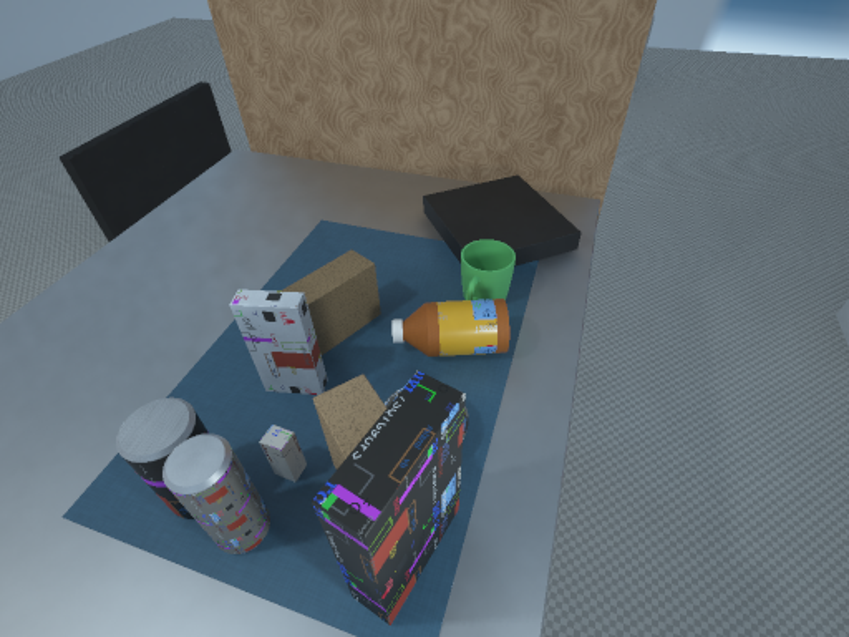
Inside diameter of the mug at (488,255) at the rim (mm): 69
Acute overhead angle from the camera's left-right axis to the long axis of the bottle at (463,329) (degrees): 3
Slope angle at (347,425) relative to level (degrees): 0
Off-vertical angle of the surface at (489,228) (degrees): 90
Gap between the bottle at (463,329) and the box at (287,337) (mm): 91
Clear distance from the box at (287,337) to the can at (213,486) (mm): 138
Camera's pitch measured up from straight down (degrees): 46
